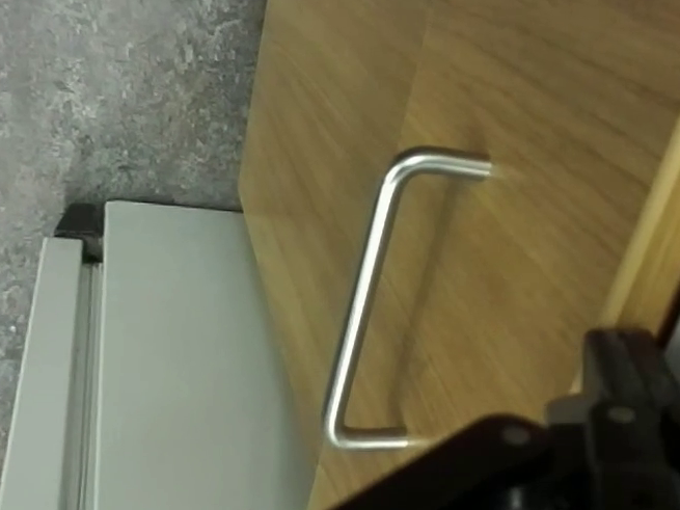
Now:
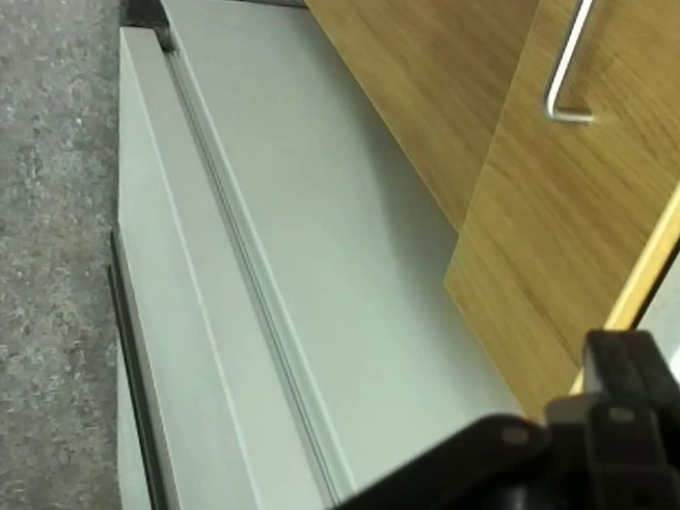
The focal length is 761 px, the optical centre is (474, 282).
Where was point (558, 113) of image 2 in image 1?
[344, 439]
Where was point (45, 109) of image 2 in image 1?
out of view
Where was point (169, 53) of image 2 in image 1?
[93, 264]
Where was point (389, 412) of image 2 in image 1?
out of view
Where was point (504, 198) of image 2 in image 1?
out of view
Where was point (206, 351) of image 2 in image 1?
out of view
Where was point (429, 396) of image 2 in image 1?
out of view
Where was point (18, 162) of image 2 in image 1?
out of view
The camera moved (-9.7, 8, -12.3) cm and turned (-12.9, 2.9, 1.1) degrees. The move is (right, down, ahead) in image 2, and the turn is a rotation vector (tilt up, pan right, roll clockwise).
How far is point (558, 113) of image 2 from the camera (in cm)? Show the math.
In image 1: (344, 439)
Lens distortion: small
Without the rotation = (344, 439) rotated by (12.9, -2.9, -1.1) degrees = (308, 269)
Parallax in x = 308 - 558 = -250 px
Pixels from centre = 308 - 474 = -166 px
Depth = (focal length × move right - pixels from centre × move ahead) / parallax = (761 × (-9.7) - (-166) × (-12.3)) / (-250) = (-7381.7 - 2041.8) / (-250) = -9423.5 / (-250) = 37.7 cm
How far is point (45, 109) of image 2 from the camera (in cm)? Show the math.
In image 1: out of view, so can't triangulate
Depth ≈ 106.0 cm
